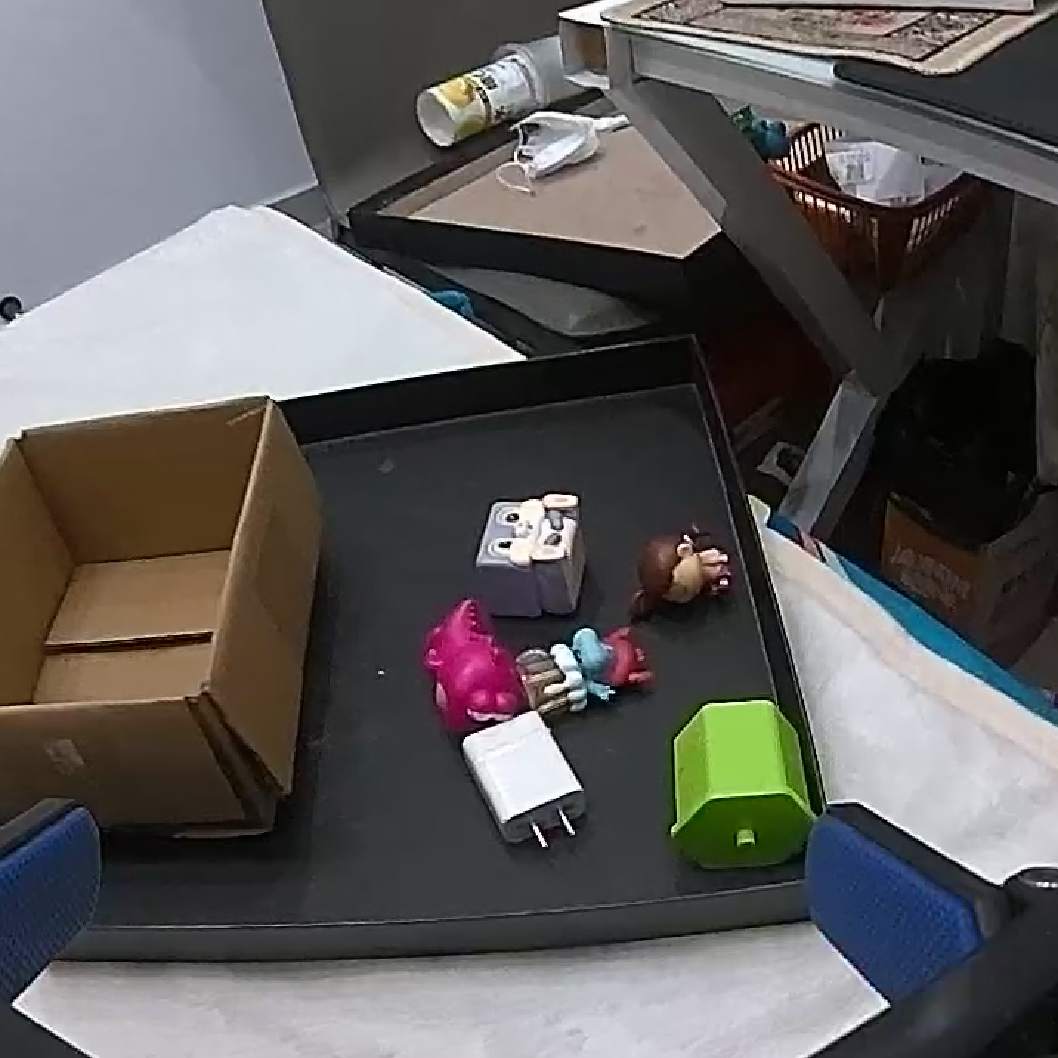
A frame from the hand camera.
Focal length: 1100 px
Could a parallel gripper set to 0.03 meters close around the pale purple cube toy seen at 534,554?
nope

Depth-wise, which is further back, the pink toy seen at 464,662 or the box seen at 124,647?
It's the box.

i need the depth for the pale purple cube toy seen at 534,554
Its depth is about 49.6 centimeters.

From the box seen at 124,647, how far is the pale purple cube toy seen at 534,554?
Just about 21.6 centimeters.

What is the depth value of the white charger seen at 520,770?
Roughly 44.0 centimeters.

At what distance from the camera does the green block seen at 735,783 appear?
Maybe 38.3 centimeters.

